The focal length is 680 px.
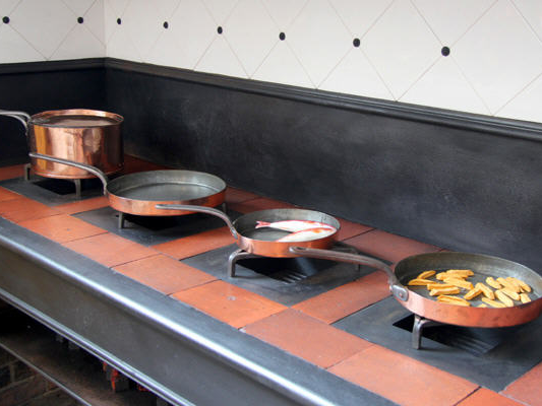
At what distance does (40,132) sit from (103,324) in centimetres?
77

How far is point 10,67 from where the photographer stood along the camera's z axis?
2.40 m

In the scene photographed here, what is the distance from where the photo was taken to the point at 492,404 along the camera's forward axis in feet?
3.59

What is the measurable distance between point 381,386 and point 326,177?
0.94 meters

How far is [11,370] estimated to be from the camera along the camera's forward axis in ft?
7.30

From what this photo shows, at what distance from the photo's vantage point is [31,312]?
5.76 ft

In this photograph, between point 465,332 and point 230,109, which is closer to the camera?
point 465,332

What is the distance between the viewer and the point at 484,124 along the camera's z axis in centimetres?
160

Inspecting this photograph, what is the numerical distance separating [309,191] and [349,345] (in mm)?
835

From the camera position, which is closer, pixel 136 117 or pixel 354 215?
pixel 354 215

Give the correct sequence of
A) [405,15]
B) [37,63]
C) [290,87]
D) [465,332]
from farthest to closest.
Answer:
1. [37,63]
2. [290,87]
3. [405,15]
4. [465,332]

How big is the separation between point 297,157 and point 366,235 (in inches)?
14.0

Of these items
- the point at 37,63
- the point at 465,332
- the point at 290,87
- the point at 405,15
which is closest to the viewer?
the point at 465,332

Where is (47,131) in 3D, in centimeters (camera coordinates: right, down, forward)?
(-67, -21, 203)

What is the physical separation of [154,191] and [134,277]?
1.55 feet

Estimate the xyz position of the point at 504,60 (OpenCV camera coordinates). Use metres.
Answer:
(0.54, -0.33, 1.56)

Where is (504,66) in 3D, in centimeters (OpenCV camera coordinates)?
(54, -32, 156)

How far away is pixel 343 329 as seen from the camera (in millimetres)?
1340

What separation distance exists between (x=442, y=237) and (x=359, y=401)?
2.55 ft

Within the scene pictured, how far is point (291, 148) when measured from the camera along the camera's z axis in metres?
2.07

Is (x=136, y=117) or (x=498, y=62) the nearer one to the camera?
(x=498, y=62)

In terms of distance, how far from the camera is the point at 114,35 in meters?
2.62

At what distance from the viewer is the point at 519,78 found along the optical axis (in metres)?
1.54
